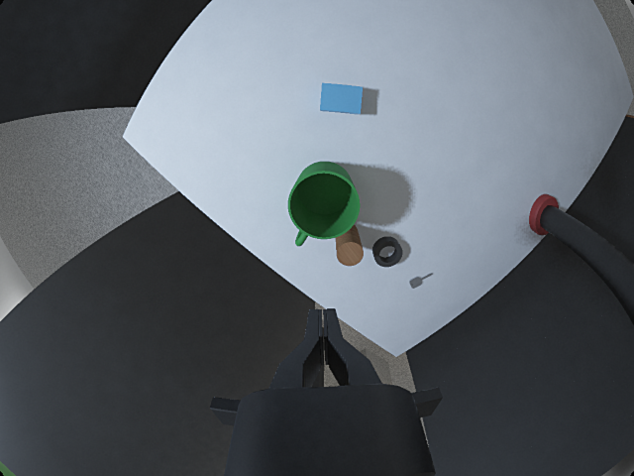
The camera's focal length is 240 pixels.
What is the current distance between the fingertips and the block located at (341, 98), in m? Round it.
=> About 0.29m.
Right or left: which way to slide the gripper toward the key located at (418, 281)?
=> Right.
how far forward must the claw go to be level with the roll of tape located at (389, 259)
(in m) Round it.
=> About 0.27m.
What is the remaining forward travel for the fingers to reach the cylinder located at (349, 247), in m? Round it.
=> About 0.21m.
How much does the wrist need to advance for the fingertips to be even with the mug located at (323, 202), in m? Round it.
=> About 0.28m.
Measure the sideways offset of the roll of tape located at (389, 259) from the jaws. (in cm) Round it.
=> Right by 13cm.
